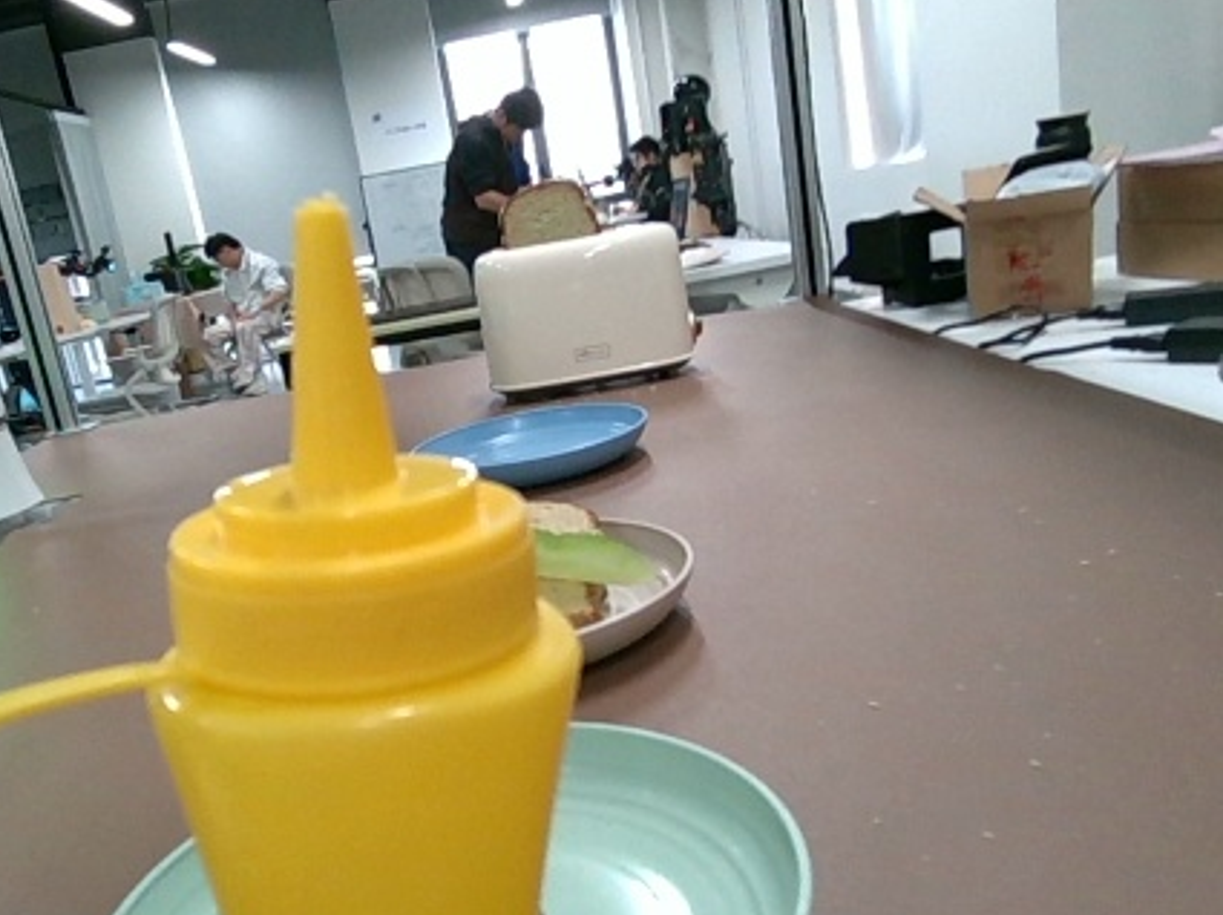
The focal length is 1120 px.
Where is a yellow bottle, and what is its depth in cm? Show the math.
Position in the image: (361, 706)
Opposite edges: (154, 689), (562, 743)
Size in pixels = √((562 − 154)² + (743 − 689)²) = 412 px
Actual size ≈ 3.6 cm
Depth = focal length × actual size ÷ size in pixels = 1120 × 3.6 ÷ 412 = 9.8 cm
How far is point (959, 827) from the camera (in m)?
0.338
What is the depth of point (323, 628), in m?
0.089
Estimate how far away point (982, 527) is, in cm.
59.1
